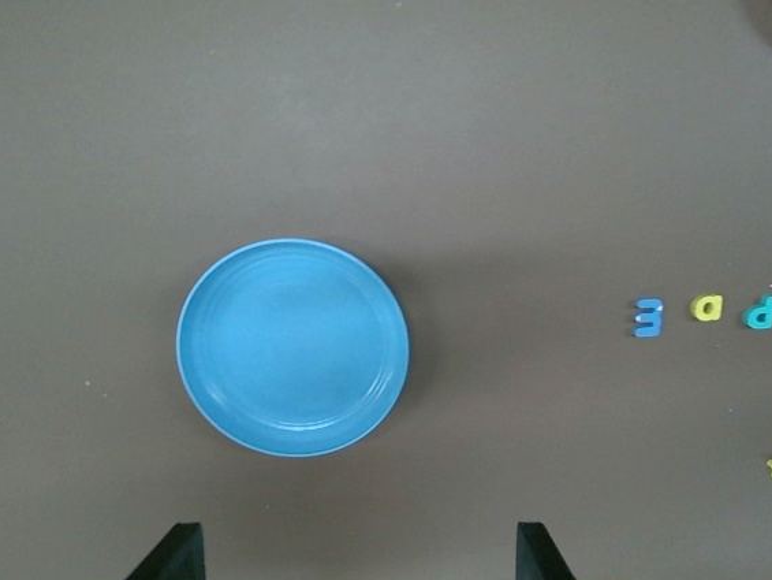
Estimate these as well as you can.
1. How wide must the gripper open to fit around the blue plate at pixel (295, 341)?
approx. 7.7 inches
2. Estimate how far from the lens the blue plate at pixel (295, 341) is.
approx. 18.6 inches
